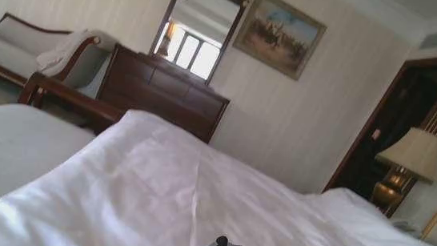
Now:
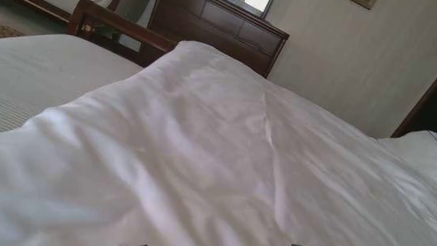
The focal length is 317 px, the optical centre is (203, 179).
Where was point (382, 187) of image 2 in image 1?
[291, 245]
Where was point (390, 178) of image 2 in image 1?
[302, 236]
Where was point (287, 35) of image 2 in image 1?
[228, 101]
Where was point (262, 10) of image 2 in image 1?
[205, 78]
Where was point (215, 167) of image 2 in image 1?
[141, 243]
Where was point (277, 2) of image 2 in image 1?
[218, 71]
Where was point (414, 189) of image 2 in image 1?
[321, 245]
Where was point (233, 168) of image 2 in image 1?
[155, 244]
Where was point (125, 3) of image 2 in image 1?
[77, 69]
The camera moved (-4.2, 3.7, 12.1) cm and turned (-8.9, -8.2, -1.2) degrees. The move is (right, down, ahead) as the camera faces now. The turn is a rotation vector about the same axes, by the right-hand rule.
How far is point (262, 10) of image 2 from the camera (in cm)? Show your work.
Same point in image 1: (205, 78)
Lens distortion: small
Corrected for the turn = (205, 78) rotated by (8.9, 8.2, 1.2) degrees = (255, 19)
Disparity in y = 19 - 10 = 9 px, too small to triangulate
Estimated depth ~ 297.9 cm
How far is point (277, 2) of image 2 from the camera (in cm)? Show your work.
Same point in image 1: (218, 71)
Lens distortion: small
Corrected for the turn = (218, 71) rotated by (8.9, 8.2, 1.2) degrees = (270, 11)
Disparity in y = 11 - 2 = 9 px, too small to triangulate
Estimated depth ~ 296.6 cm
